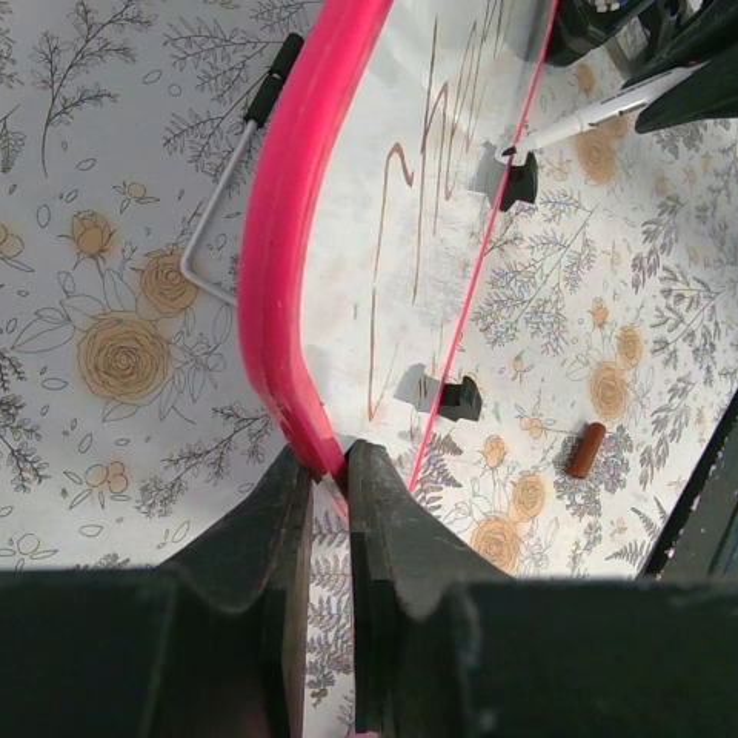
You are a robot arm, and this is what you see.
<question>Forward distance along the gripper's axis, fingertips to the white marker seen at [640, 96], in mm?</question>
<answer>192</answer>
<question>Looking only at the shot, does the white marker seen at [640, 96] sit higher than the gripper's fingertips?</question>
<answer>yes</answer>
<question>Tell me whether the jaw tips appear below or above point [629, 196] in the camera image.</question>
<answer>below</answer>
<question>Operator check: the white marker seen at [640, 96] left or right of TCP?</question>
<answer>right</answer>
